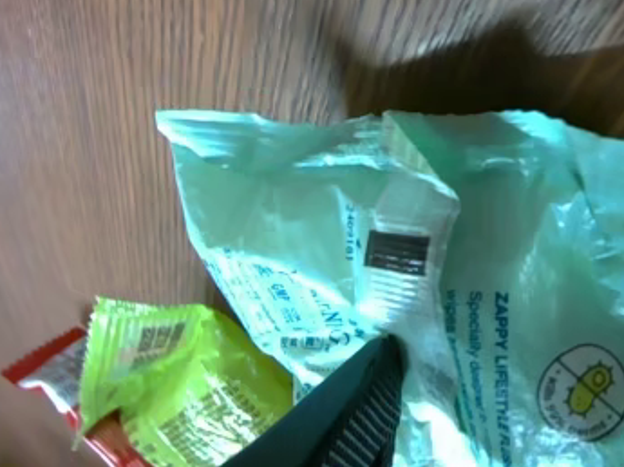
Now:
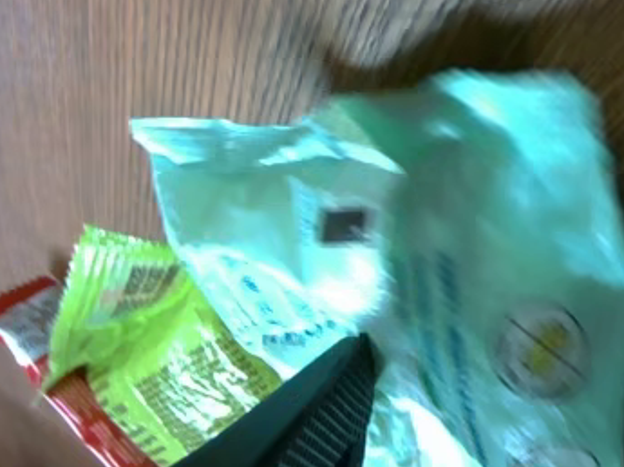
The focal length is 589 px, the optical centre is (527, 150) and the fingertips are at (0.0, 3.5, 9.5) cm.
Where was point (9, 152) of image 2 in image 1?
[35, 220]
